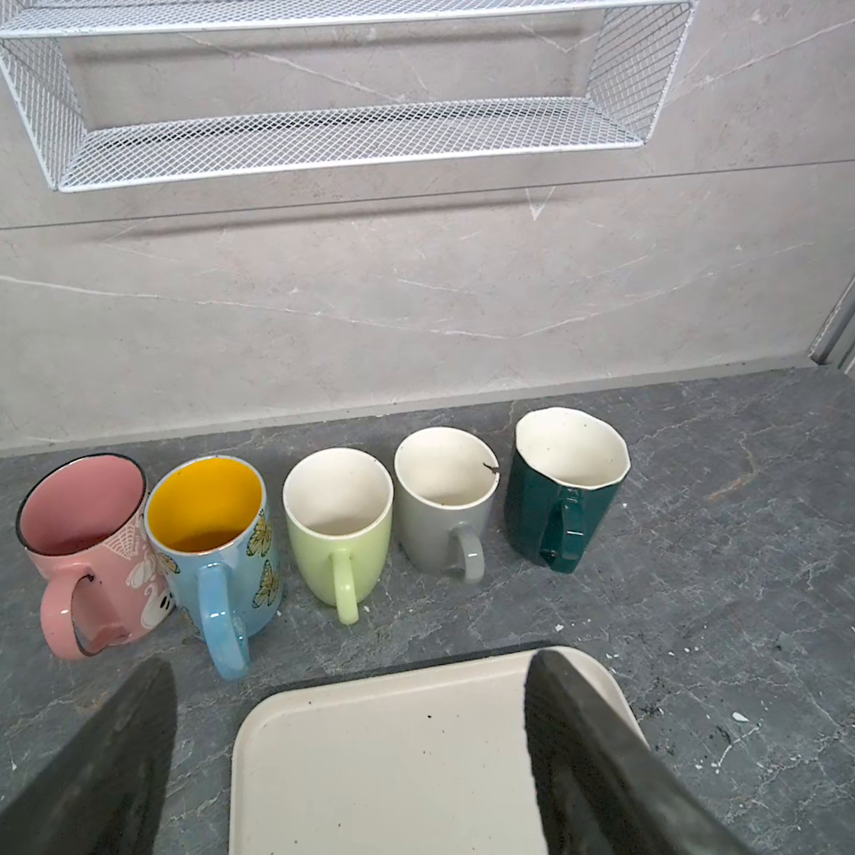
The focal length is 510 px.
Q: Distance check: which is farther from the gripper's fingertips, the grey mug at column 445, row 464 or the handle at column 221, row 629?
A: grey mug
Q: If the handle were picked up and set down at the dark green mug at column 573, row 461, which way would it have moved across the image: left or right?
A: right
Q: The dark green mug at column 573, row 461 is the goal: which vertical direction on screen gets the handle there?
A: up
